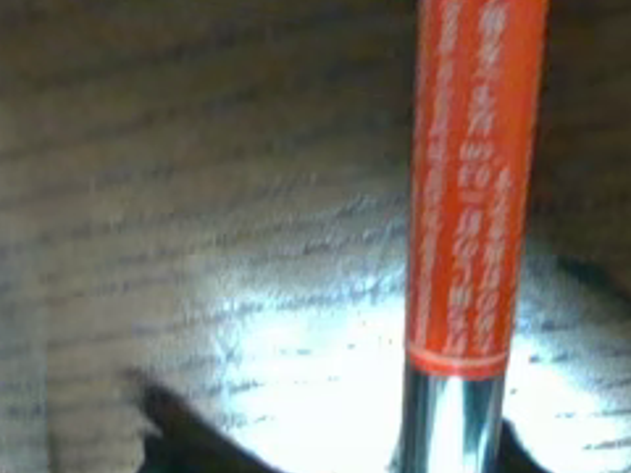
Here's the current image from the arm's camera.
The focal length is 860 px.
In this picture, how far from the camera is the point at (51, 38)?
8.5 cm

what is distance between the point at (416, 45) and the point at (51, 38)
3.4 cm

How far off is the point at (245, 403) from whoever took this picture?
9.5 cm

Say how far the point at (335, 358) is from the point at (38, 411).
3.5 cm

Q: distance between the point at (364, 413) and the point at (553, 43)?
4.4 cm

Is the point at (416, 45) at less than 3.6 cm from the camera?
no

